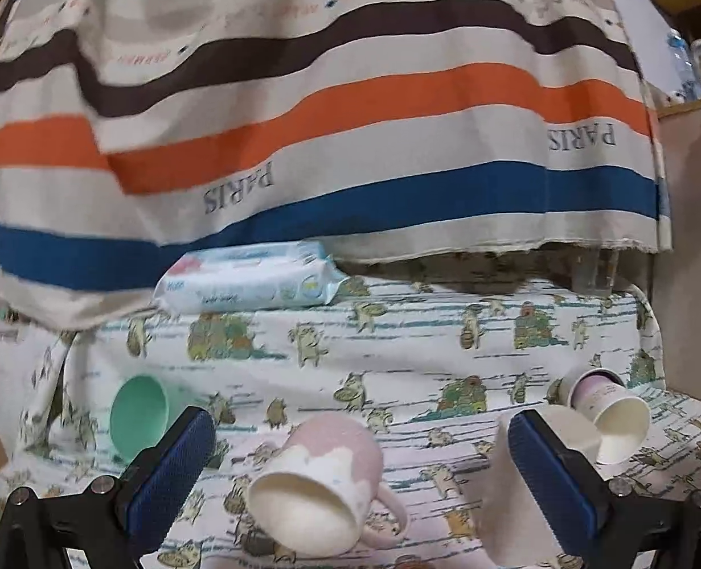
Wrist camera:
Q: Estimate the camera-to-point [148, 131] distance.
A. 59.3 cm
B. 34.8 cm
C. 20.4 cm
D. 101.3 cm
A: B
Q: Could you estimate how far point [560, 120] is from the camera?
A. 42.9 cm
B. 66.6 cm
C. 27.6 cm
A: A
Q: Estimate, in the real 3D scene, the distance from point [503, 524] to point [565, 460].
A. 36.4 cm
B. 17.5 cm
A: B
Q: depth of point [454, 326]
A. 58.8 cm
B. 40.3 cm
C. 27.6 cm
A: B
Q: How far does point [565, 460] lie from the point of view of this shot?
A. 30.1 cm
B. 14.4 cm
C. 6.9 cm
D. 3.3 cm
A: C
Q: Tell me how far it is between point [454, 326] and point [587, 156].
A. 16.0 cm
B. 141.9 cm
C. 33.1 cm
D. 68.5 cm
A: C
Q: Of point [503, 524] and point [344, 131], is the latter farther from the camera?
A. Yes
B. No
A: A
